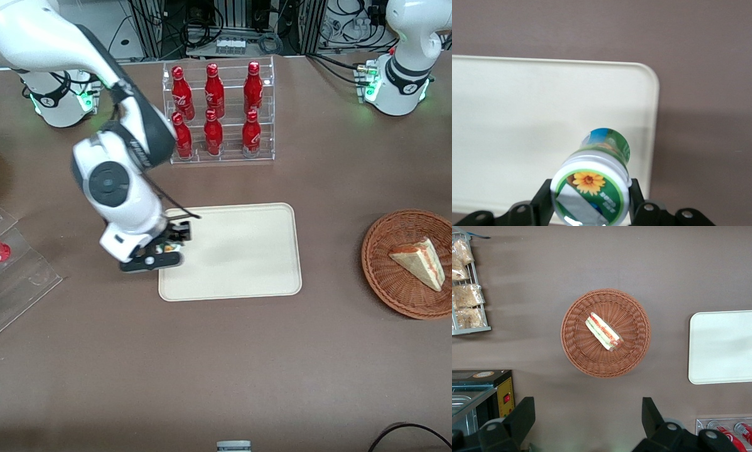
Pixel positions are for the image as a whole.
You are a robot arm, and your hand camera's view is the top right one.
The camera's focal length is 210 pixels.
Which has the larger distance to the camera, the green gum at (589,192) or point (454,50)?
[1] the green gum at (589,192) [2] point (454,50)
2
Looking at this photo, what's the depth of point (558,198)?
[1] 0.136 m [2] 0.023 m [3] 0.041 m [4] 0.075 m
1
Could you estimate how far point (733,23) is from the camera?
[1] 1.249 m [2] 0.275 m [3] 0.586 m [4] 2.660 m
2
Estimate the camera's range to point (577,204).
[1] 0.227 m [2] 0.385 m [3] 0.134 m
3
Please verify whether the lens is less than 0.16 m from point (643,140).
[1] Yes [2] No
2
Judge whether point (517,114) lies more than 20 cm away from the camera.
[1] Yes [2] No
1
